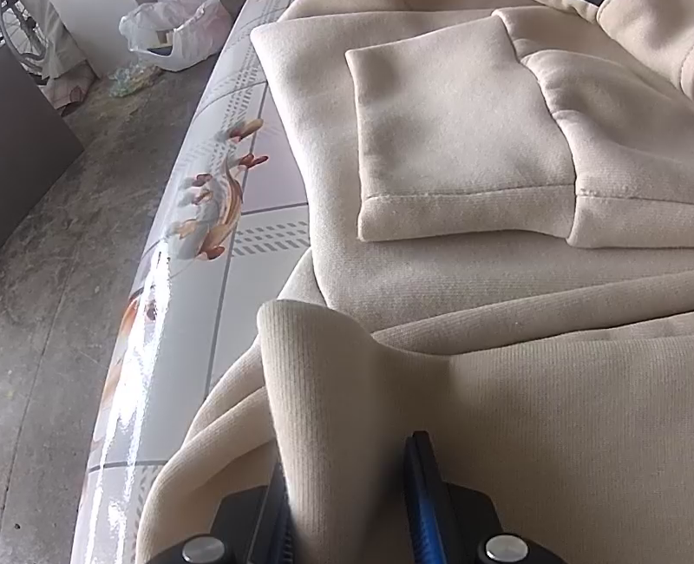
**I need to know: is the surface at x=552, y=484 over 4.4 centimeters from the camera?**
yes

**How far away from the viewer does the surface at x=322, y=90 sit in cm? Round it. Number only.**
21

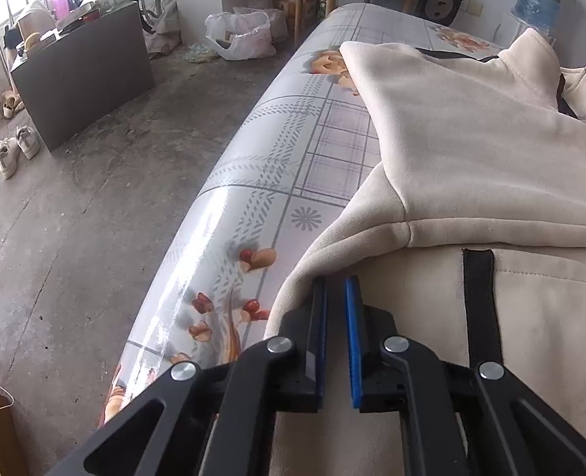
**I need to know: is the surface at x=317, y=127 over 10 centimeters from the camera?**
yes

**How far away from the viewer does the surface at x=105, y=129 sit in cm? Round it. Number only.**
95

